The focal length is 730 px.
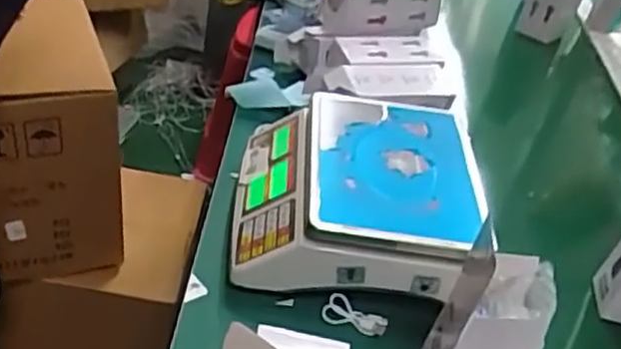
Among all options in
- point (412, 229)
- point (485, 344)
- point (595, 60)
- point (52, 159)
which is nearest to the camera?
point (485, 344)

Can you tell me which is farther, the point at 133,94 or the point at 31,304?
the point at 133,94

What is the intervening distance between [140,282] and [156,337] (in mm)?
116

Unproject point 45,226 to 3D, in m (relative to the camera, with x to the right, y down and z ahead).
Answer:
(-0.455, 0.088, 1.192)

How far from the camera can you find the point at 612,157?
1.606 meters

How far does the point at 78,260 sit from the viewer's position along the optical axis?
4.094ft

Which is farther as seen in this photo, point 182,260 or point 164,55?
point 164,55

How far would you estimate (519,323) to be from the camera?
0.572m

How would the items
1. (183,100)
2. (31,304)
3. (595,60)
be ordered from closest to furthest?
1. (31,304)
2. (595,60)
3. (183,100)

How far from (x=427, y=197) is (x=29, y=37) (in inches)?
38.18

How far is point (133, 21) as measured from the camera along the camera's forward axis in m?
2.141

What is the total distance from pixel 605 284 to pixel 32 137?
81.4 cm

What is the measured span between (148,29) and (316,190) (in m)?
1.781

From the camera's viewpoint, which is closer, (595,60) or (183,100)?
(595,60)

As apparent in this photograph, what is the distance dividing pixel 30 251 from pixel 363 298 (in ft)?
2.184

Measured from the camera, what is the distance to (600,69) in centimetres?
152.1

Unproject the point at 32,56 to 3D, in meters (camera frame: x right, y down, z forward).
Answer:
(-0.570, -0.244, 1.448)

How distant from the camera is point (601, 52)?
1509 mm

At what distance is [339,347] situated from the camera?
0.561 metres

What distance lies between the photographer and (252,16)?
1.940m

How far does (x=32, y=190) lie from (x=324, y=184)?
569 millimetres

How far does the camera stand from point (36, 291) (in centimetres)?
125.5

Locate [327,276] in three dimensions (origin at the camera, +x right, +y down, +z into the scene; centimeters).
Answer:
(1.7, 10.9, 77.8)
